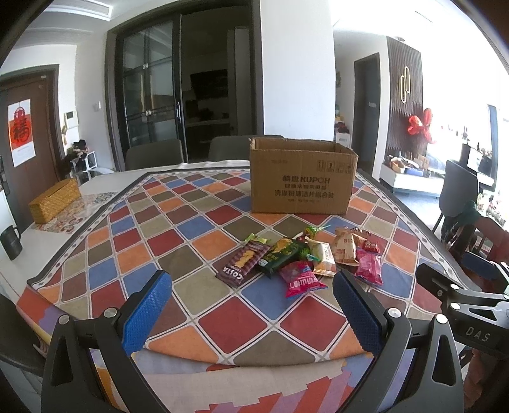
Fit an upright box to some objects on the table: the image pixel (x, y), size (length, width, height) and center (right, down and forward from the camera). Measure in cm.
red snack packet: [301, 279], [5.8, 5.3, 3.0], [6.6, 10.2, 26.0] cm
dark green snack packet: [285, 251], [7.9, 4.4, 2.9], [4.3, 8.2, 29.9] cm

